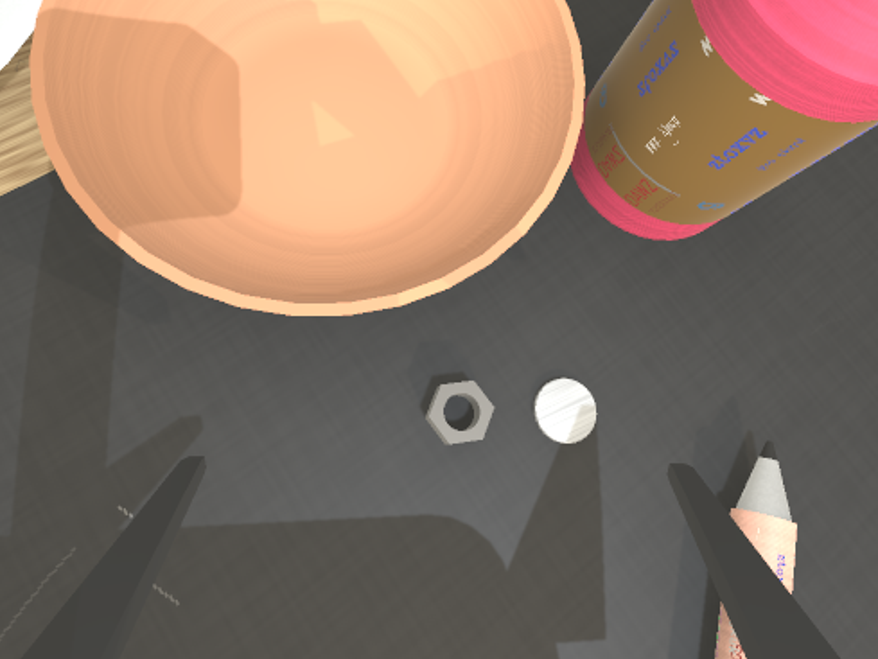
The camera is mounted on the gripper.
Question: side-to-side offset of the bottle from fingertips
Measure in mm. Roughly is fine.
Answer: 67 mm right

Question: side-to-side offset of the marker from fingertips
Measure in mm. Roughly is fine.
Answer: 90 mm right

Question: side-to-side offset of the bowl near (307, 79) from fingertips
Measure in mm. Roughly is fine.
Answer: 42 mm left

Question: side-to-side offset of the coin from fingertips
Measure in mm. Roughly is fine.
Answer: 37 mm right

